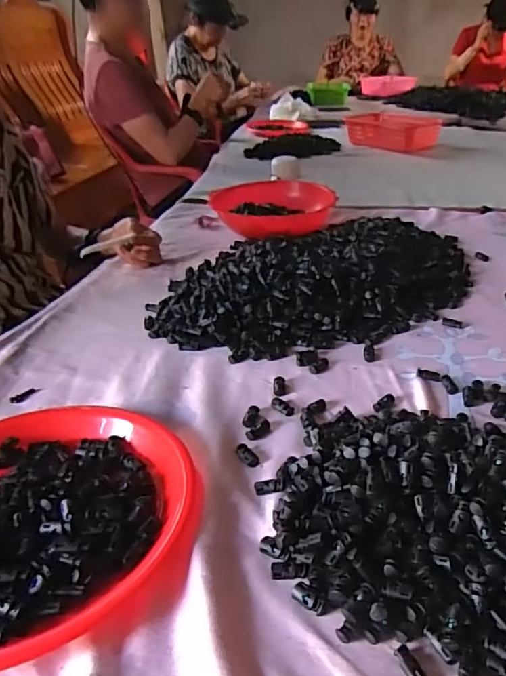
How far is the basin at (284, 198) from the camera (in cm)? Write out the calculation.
Edge pixels: (211, 209), (337, 198)
True span ≈ 24.8 cm
Span in the image = √((337 − 211)² + (209 − 198)²) = 126 px
Focal length ≈ 510 px
Depth = focal length × true span / span in the image = 510 × 24.8 / 126 = 100.4 cm
